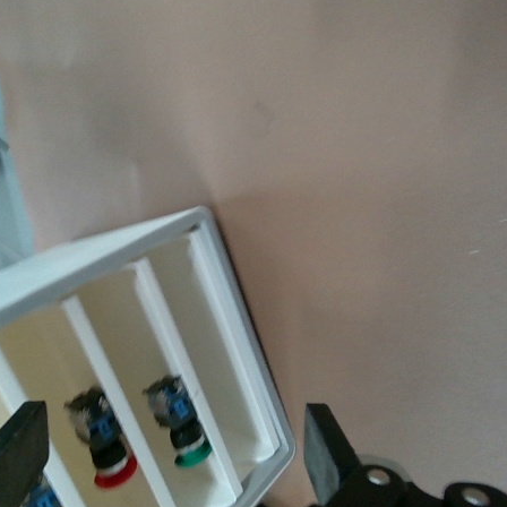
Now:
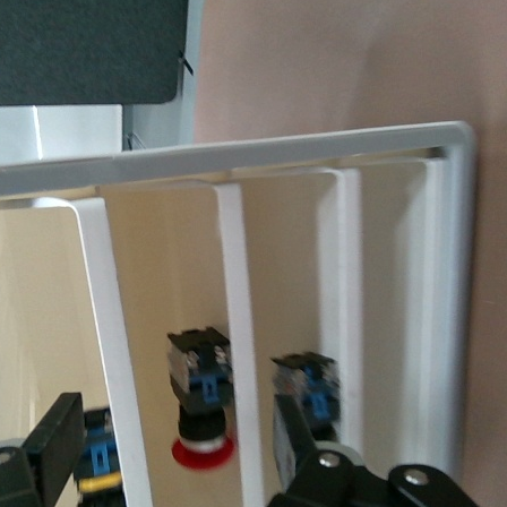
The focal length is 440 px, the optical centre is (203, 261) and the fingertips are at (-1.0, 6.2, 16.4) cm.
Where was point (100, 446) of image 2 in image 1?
[42, 499]
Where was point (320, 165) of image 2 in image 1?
[123, 264]
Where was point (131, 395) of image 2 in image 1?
[54, 456]
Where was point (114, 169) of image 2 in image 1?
out of view
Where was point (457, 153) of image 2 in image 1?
[204, 223]
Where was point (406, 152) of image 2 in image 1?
[173, 236]
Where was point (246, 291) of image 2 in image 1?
[103, 357]
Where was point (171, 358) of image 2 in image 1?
[72, 418]
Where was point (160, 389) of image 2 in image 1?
[72, 445]
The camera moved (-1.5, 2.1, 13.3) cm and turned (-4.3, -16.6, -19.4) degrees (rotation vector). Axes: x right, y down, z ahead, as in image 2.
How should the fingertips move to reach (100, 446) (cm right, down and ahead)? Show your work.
In image 1: (42, 499)
Lens distortion: small
With the camera's turn undone = (42, 499) rotated by (4.3, 16.6, 19.4) degrees = (121, 403)
Parallax in y = 403 - 446 = -43 px
Pixels from centre = 403 - 261 = 142 px
Depth = (focal length * move down - pixels from centre * move ahead) / parallax = (440 * 2.1 - 142 * 13.3) / (-43) = (924 - 1888.6) / (-43) = -964.6 / (-43) = 22.4 cm
Right of the camera = (x - centre x) * depth / focal length = (100 - 203) * 22.4 / 440 = -5.2 cm
Down from the camera = (y - centre y) * depth / focal length = (446 - 261) * 22.4 / 440 = 9.4 cm
From the fingertips = (right, down, depth) - fingertips = (-5.2, 9.4, 22.4) - (-1.0, 6.2, 16.4) = (-4.2, 3.2, 6.0) cm
Between the fingers? no
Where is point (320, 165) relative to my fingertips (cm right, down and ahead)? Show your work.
In image 1: (123, 264)
Lens distortion: small
With the camera's turn undone = (123, 264) rotated by (4.3, 16.6, 19.4) degrees = (258, 226)
Parallax in x = 258 - 320 = -62 px
Pixels from centre = 258 - 203 = 55 px
Depth = (focal length * move right - pixels from centre * move ahead) / parallax = (440 * (-1.5) - 55 * 13.3) / (-62) = (-660 - 731.5) / (-62) = -1391.5 / (-62) = 22.4 cm
Right of the camera = (x - centre x) * depth / focal length = (320 - 203) * 22.4 / 440 = 6.0 cm
Down from the camera = (y - centre y) * depth / focal length = (165 - 261) * 22.4 / 440 = -4.9 cm
From the fingertips = (right, down, depth) - fingertips = (6.0, -4.9, 22.4) - (-1.0, 6.2, 16.4) = (7.0, -11.1, 6.0) cm
Between the fingers? no
